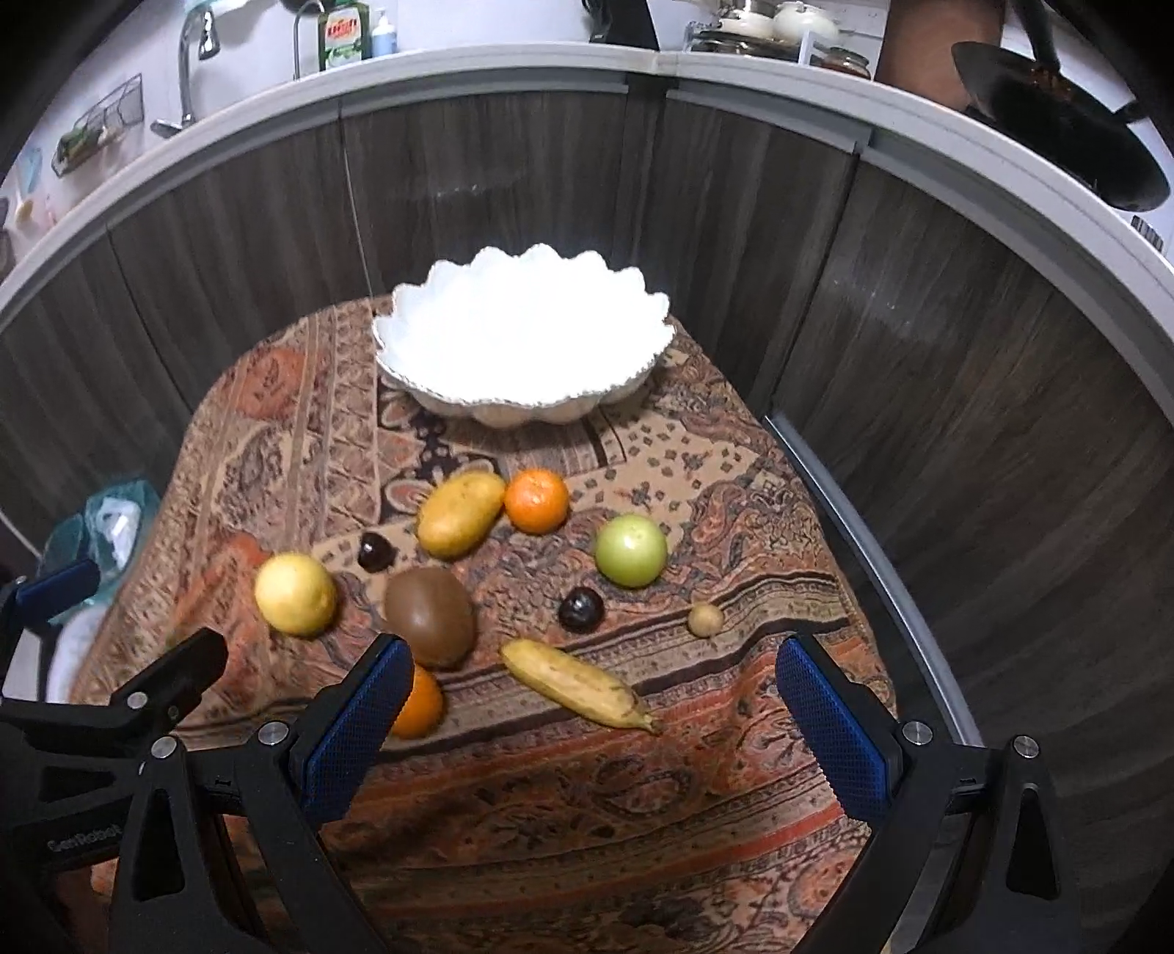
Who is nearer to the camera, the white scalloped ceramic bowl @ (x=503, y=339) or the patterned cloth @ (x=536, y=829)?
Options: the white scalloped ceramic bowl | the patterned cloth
the patterned cloth
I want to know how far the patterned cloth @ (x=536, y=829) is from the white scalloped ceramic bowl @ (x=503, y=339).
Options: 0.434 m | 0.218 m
0.434 m
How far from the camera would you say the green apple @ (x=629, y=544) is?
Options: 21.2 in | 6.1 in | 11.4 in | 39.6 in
11.4 in
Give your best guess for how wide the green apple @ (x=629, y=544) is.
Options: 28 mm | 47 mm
47 mm
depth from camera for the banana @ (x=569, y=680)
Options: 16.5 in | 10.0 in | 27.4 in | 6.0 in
10.0 in
